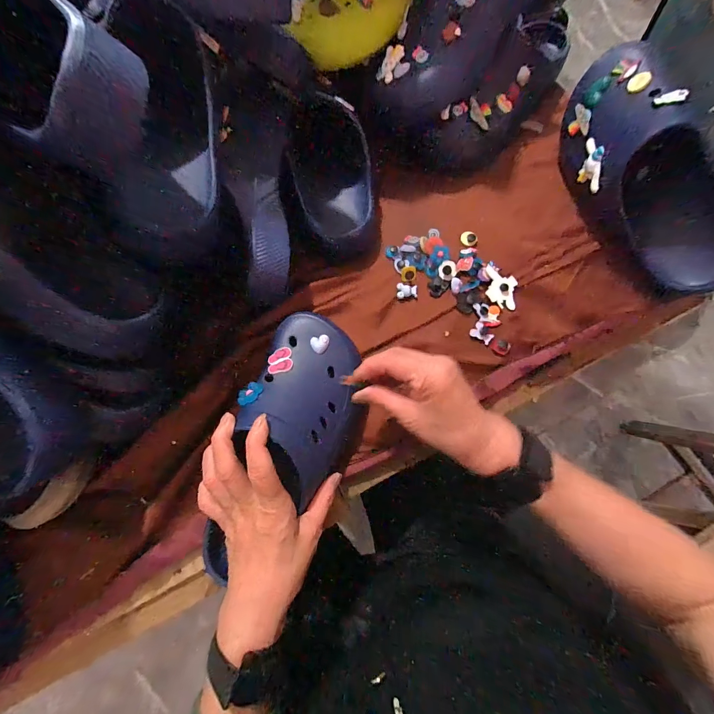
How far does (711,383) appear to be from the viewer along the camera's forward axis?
0.910 metres

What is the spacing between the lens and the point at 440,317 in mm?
412

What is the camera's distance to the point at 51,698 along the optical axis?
0.819 m

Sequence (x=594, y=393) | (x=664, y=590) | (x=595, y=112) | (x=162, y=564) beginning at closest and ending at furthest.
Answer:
(x=664, y=590)
(x=162, y=564)
(x=595, y=112)
(x=594, y=393)

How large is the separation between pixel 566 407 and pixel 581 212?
2.081 ft

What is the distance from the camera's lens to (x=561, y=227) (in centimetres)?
44.5

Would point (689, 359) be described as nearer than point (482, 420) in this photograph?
No

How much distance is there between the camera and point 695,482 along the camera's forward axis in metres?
0.750

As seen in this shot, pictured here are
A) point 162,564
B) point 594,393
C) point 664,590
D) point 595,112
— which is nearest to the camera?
point 664,590

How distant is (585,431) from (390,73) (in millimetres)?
916

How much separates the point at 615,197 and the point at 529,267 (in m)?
0.129

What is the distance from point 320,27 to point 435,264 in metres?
0.320

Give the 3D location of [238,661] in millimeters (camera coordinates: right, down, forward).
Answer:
(-85, 218, 245)

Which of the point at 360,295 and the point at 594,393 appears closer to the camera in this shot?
the point at 360,295

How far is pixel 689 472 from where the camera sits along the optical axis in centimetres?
76.2

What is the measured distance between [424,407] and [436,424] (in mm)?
16

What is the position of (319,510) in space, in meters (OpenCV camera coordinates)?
(-0.033, 0.136, 0.304)

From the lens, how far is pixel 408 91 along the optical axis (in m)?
0.414

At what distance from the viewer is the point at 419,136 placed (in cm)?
44.2

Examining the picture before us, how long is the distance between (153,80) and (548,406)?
1022 mm

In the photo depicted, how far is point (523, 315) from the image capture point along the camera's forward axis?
41.0 cm

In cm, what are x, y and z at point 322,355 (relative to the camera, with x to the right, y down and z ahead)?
(-3.5, -0.2, 34.4)

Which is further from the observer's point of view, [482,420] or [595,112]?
[595,112]
